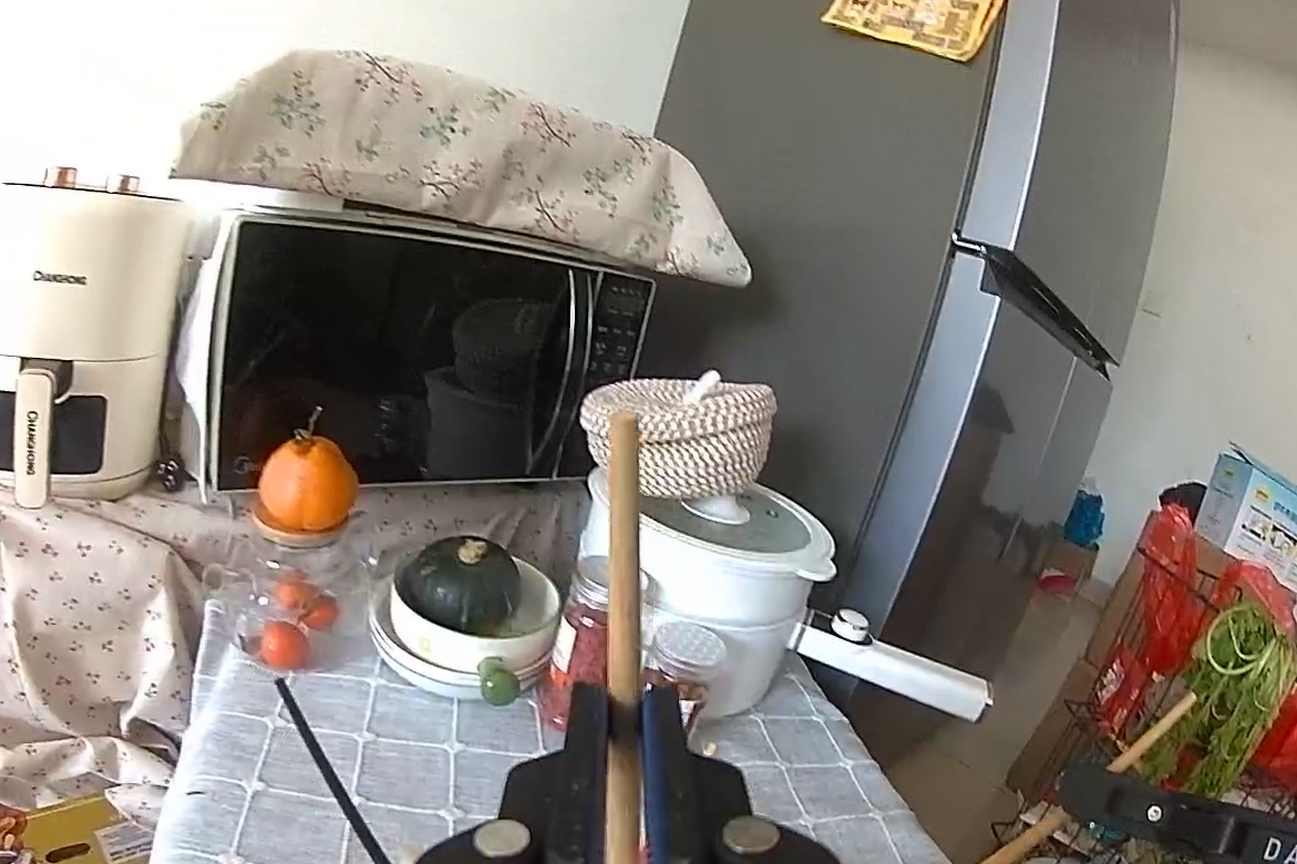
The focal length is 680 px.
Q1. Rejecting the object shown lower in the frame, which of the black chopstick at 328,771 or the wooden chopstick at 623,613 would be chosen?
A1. the wooden chopstick

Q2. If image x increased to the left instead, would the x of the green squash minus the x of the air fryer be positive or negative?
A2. negative

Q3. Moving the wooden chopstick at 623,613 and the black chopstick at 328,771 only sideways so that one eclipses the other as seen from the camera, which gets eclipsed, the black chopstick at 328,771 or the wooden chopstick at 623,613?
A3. the black chopstick

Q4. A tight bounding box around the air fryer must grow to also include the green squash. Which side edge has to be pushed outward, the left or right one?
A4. right

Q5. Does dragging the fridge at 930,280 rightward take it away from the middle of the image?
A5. yes

